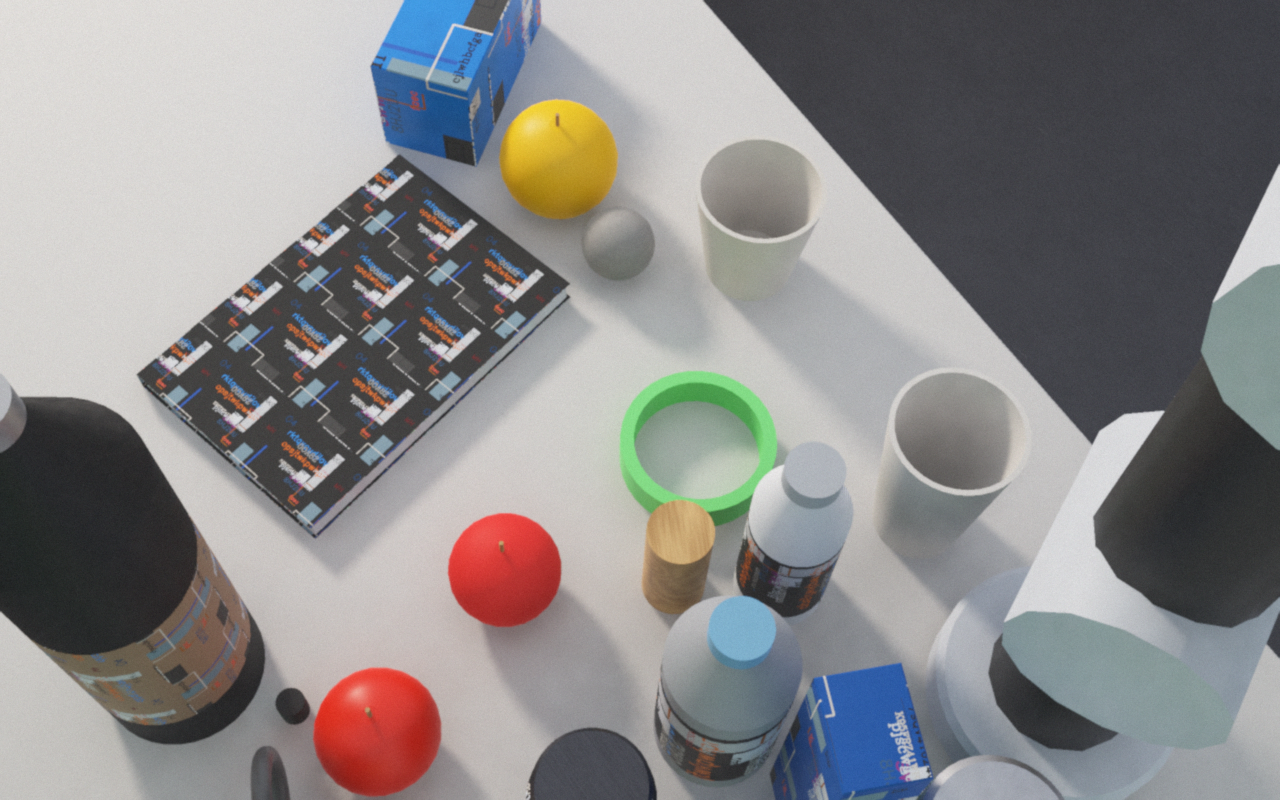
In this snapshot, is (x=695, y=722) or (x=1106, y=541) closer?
(x=1106, y=541)

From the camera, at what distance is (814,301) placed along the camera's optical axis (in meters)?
0.92

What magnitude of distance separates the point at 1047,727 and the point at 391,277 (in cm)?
46.5

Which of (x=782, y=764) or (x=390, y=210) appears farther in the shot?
(x=390, y=210)

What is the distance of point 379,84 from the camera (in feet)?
2.98

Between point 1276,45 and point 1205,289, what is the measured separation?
418 mm

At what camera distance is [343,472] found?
0.83 m

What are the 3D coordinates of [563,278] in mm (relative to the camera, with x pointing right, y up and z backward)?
(-48, 76, -898)

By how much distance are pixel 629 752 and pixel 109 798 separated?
300 mm

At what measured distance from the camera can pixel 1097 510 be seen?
609 millimetres

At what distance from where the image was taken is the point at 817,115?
5.986 feet

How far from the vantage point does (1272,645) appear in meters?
1.51

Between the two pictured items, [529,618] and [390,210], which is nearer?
[529,618]

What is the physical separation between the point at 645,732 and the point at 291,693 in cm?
19.1

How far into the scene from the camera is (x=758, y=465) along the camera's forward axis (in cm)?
83.3

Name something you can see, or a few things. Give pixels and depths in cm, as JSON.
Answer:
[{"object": "cup", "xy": [950, 450], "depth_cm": 82.0}, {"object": "cylinder", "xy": [677, 556], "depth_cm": 74.7}]

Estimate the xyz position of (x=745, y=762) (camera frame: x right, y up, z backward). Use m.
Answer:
(0.054, -0.184, -0.729)

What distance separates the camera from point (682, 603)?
0.80m
